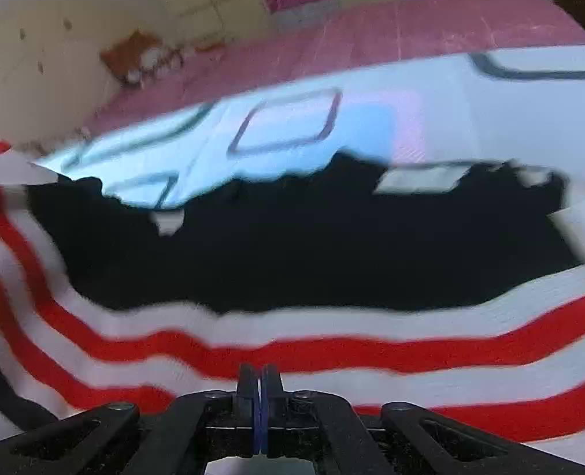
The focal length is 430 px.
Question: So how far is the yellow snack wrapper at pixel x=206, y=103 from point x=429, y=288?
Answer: I don't see any yellow snack wrapper in this image.

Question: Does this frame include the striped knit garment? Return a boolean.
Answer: True

